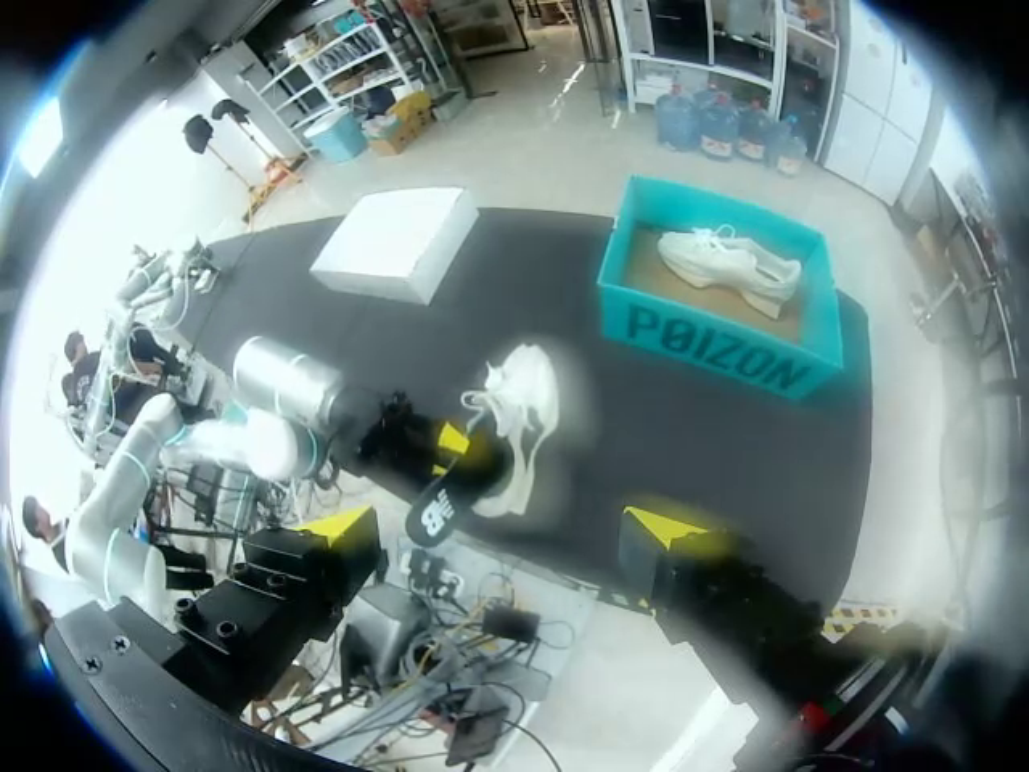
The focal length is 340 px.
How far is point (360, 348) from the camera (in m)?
0.747
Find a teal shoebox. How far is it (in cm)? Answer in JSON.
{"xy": [788, 354], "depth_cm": 35.5}
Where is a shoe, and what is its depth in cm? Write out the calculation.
Location: (520, 394)
Endpoints: (506, 357), (520, 514)
Apparent size = √((520 − 506)² + (514 − 357)²) = 158 px
Real size ≈ 25.7 cm
Distance from the camera = focal length × real size ÷ apparent size = 340 × 25.7 ÷ 158 = 55.3 cm
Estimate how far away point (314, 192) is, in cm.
286.2
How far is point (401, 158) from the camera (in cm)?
248.0
